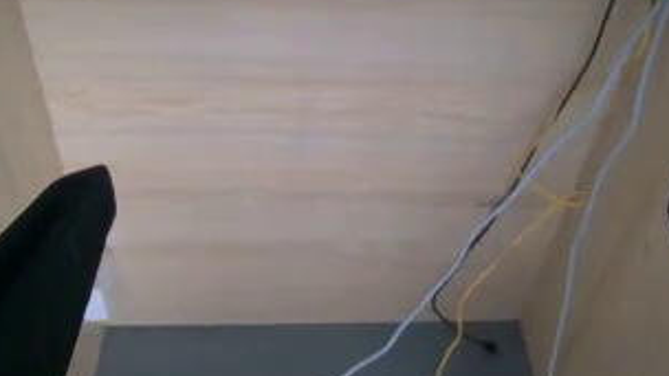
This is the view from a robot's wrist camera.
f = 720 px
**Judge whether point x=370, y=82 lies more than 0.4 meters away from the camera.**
Yep

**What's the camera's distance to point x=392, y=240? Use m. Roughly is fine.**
The depth is 1.12 meters.

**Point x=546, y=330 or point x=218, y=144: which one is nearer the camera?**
That would be point x=218, y=144.

